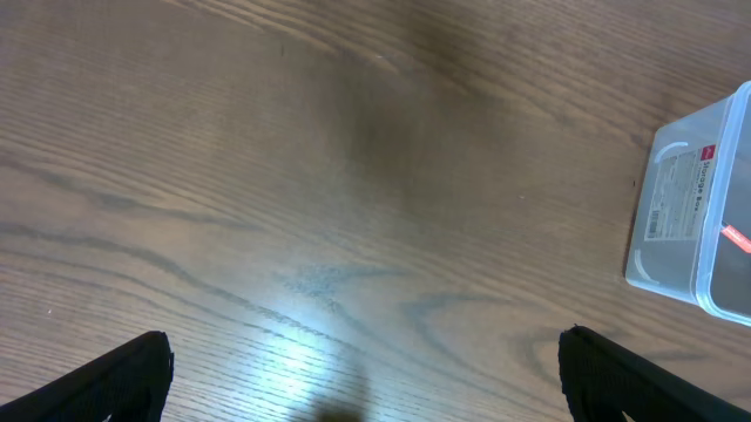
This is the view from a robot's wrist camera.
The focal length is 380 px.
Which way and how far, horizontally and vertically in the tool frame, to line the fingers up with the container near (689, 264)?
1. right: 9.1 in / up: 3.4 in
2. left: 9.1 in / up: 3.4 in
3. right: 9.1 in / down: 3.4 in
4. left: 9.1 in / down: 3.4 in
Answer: 3
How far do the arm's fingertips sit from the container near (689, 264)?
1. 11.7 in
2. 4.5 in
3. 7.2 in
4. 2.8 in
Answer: 1
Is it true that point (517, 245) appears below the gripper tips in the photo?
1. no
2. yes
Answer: 1
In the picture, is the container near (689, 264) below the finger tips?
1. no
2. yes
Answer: 1
